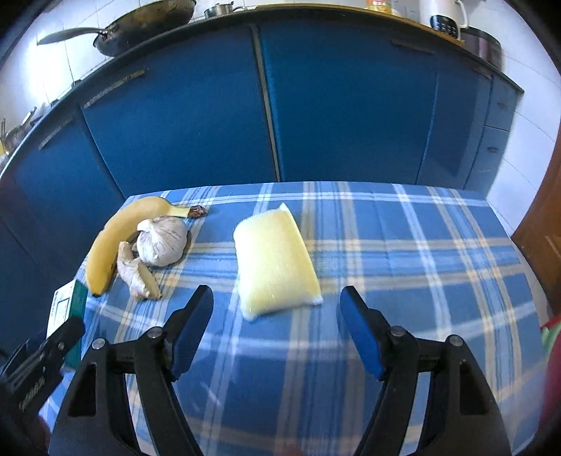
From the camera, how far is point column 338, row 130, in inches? 17.1 inches
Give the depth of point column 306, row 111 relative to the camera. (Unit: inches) 15.3 inches
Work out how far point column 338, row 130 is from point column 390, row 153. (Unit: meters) 0.187 meters
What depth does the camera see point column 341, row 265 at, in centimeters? 16.1 centimeters
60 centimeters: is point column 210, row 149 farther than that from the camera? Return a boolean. false
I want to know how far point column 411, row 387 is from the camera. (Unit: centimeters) 4.3 centimeters
